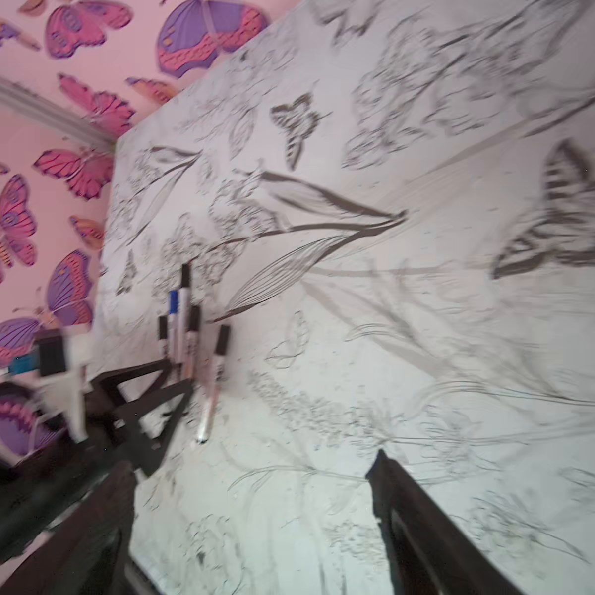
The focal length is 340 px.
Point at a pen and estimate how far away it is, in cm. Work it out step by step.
Location: (210, 403)
Opposite edges: (202, 443), (227, 325)
Size in the image = sqrt((227 - 202)^2 + (443 - 325)^2) = 121 px
Actual size: about 14.1 cm
Depth = focal length * actual size / size in the image = 340 * 14.1 / 121 = 39.6 cm
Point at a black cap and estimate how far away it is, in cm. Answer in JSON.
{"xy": [223, 329], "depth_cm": 41.7}
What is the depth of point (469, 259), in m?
0.244
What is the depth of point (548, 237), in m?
0.215
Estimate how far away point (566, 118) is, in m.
0.217
